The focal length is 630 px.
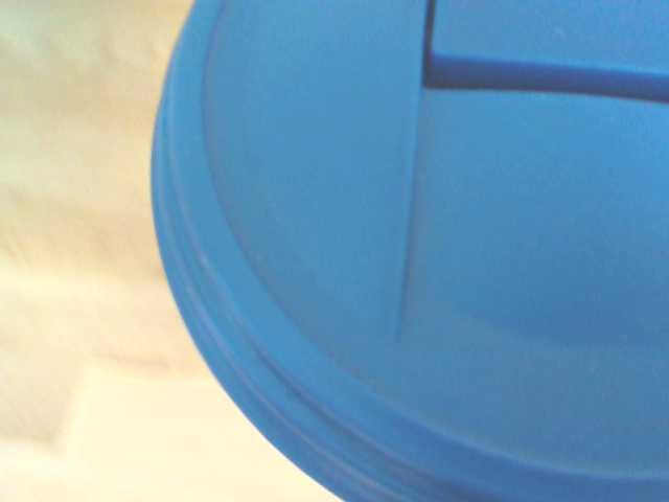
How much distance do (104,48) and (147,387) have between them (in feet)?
0.776

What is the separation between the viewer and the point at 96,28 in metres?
0.442

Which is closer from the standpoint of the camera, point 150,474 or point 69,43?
point 150,474

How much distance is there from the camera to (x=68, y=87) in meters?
0.422

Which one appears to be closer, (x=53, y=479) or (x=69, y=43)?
(x=53, y=479)

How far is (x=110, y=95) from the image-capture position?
0.420 metres

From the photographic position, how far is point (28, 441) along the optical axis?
1.083ft

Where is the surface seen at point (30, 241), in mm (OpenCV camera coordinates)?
(-179, -2, 376)

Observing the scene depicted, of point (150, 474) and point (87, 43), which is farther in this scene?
point (87, 43)

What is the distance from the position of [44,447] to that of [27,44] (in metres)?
0.269

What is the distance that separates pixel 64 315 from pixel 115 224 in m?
0.060

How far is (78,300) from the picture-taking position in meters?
0.362

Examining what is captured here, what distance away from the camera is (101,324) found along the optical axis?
35.7 cm

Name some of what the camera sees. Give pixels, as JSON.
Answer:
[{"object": "blue lid", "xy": [470, 263]}]

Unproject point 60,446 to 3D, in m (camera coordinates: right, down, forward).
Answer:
(-0.142, 0.104, 0.330)

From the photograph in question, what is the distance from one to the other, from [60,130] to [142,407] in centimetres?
18.8

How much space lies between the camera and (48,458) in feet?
1.074

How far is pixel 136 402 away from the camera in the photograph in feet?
1.119
